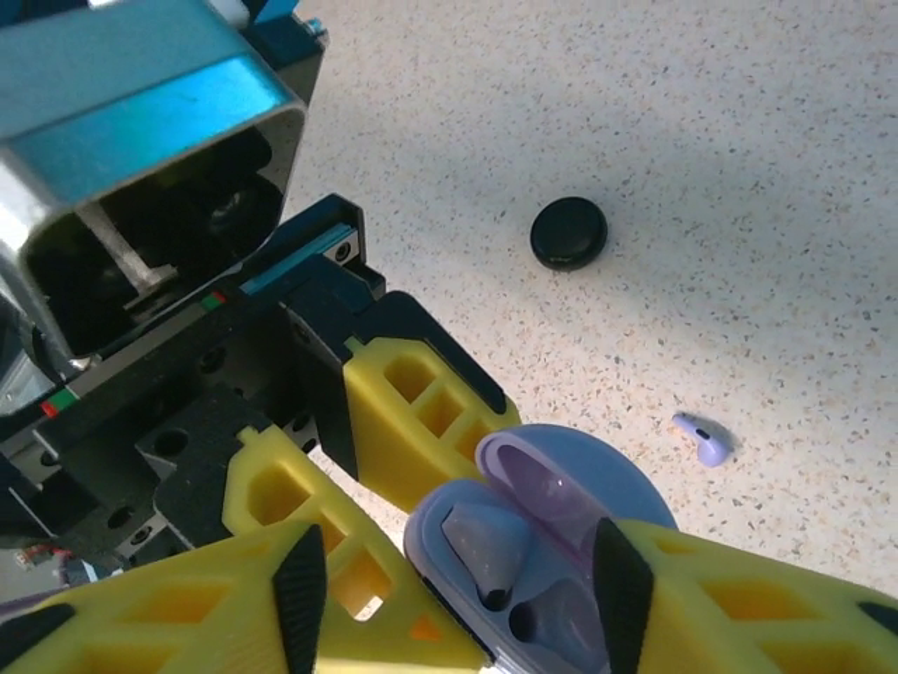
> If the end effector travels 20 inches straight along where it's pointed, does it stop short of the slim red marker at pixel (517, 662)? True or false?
not visible
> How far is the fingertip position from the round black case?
roughly 11.0 inches
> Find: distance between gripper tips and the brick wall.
no brick wall in view
